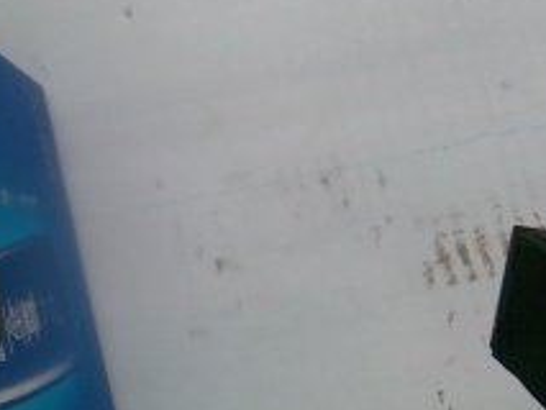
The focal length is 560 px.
[request] At what distance from the camera does the surface at (416, 60) appear?
[reply] Its depth is about 0.330 m.
[request] Please report the distance between the lens and the surface at (270, 11).
[reply] Estimated at 0.323 m.
[request] I'd like the distance from the camera to the surface at (308, 160).
[reply] 0.324 m from the camera.
[request] Compared with the surface at (129, 206), is the surface at (52, 367) farther from the camera? (yes/no)
[reply] no
[request] Guess how far the surface at (316, 3) is from the lens.
[reply] About 0.325 m from the camera.
